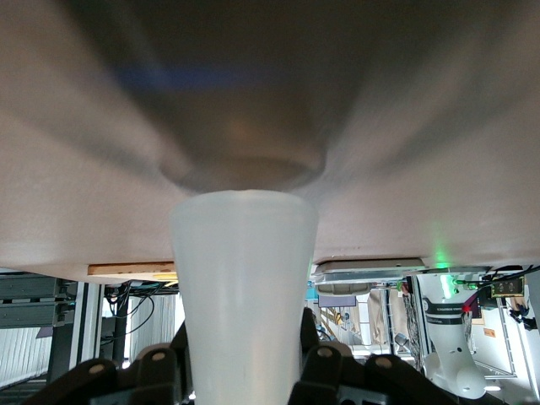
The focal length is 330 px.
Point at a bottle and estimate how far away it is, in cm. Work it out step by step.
Location: (245, 270)
Edges: (182, 297), (304, 297)
Size in the image = 304 - 182 = 122 px
Real size: about 4.9 cm
Distance = focal length * real size / size in the image = 330 * 4.9 / 122 = 13.3 cm
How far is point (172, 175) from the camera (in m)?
0.142
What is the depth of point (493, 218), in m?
0.266
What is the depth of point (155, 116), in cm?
9.4
